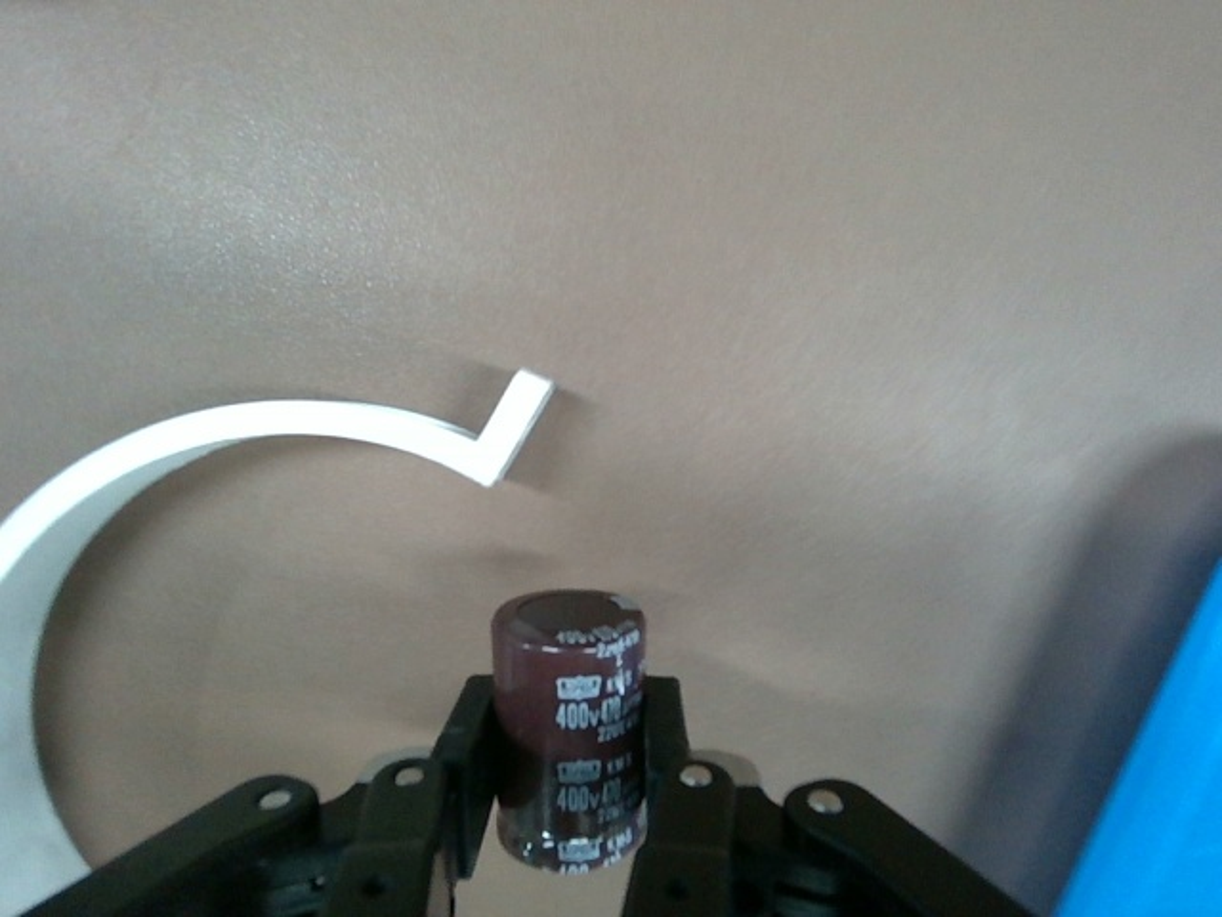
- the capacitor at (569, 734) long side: 5 centimetres
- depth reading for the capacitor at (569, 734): 13 centimetres
